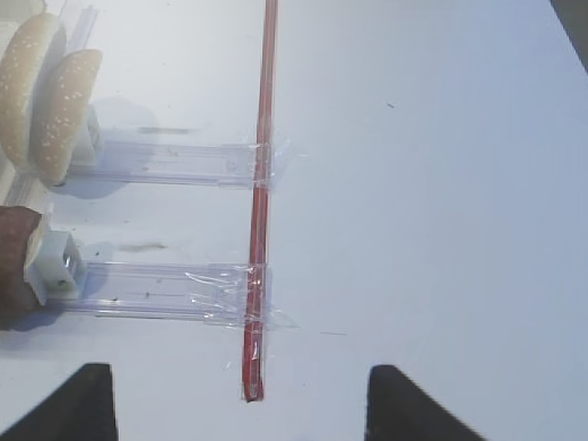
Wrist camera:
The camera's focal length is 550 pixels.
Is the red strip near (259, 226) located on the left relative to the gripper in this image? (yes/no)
No.

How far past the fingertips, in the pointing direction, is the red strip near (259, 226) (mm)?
248

